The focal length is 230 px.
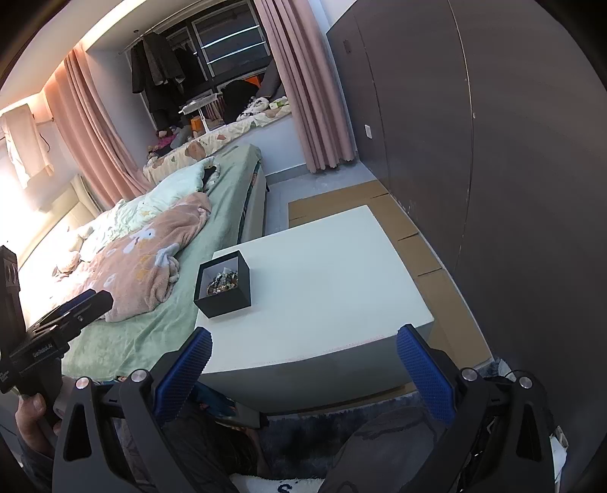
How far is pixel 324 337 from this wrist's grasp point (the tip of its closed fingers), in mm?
250

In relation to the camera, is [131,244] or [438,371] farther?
[131,244]

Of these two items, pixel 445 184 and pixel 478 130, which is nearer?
pixel 478 130

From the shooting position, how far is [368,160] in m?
1.661

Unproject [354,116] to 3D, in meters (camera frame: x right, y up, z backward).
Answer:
(0.397, 1.121, -1.543)

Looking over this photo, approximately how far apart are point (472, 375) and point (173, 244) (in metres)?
0.779

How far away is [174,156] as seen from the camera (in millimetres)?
1748

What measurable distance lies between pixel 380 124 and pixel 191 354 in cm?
140.0

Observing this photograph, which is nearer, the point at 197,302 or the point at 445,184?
the point at 197,302

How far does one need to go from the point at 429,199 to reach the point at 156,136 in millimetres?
2981

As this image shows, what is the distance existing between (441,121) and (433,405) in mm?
834

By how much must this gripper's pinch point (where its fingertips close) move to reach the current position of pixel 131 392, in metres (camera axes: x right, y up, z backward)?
(-0.061, -0.009, 0.075)

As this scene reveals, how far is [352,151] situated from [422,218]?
1064 mm

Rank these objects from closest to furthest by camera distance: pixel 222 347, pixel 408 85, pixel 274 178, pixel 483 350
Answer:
1. pixel 222 347
2. pixel 483 350
3. pixel 408 85
4. pixel 274 178

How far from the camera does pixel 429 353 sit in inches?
3.25

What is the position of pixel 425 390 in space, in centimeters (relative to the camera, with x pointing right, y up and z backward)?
(5.1, -5.4, -7.6)

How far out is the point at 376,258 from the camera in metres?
0.451

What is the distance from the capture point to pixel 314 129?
161.1cm

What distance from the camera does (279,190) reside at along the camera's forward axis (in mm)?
1925

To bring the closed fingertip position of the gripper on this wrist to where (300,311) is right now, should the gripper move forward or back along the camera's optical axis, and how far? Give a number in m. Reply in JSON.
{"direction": "forward", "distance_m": 0.286}

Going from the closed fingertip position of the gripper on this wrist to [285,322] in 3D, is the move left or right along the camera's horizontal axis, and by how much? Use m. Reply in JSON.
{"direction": "left", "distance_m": 0.033}

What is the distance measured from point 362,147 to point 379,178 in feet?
1.188

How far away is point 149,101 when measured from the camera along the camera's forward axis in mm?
1498

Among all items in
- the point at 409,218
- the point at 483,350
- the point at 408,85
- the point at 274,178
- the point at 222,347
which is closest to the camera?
the point at 222,347

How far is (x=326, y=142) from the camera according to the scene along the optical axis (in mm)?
1693

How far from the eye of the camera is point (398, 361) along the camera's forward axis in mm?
403

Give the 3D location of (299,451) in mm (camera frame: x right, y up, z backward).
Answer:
(-12, -595, -541)
